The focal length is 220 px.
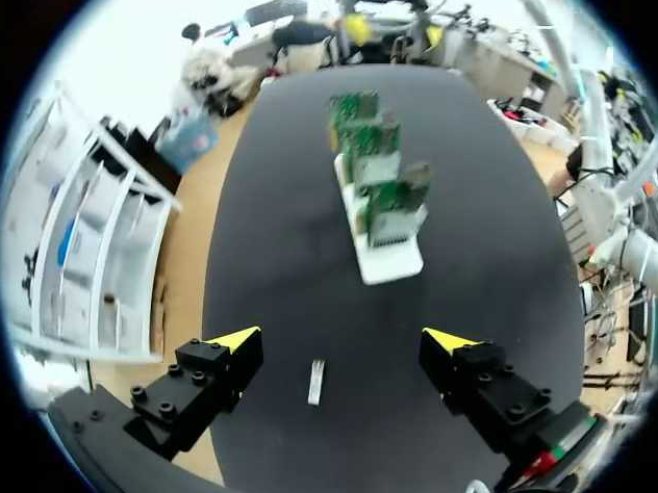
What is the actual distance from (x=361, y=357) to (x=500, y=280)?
22.8 cm

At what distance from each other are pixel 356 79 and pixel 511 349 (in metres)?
0.725

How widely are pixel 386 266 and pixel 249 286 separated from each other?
0.195 m

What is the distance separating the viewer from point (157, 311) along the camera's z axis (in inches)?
42.58

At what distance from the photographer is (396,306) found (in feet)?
0.857

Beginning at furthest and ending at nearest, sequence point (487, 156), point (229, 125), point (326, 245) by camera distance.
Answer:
point (229, 125) → point (487, 156) → point (326, 245)

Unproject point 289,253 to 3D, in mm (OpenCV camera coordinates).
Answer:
(-56, 10, 311)

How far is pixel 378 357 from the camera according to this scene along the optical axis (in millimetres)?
240

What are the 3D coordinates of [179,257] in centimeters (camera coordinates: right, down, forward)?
(-103.8, 6.9, 126.2)

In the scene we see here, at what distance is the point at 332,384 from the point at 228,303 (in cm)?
18.7

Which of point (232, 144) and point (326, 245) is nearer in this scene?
point (326, 245)

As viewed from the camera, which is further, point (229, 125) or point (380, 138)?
point (229, 125)

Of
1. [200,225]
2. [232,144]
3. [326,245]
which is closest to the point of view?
[326,245]

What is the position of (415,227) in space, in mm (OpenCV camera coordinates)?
(90, -20, 215)

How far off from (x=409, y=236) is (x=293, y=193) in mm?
205

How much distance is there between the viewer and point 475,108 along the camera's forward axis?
398 millimetres

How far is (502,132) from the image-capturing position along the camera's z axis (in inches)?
14.00

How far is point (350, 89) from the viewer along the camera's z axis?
0.473 meters

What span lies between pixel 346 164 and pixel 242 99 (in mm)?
2375

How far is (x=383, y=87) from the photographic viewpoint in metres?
0.463

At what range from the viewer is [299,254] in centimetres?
30.8

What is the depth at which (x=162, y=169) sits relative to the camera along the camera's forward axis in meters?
1.339

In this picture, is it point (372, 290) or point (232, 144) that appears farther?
point (232, 144)
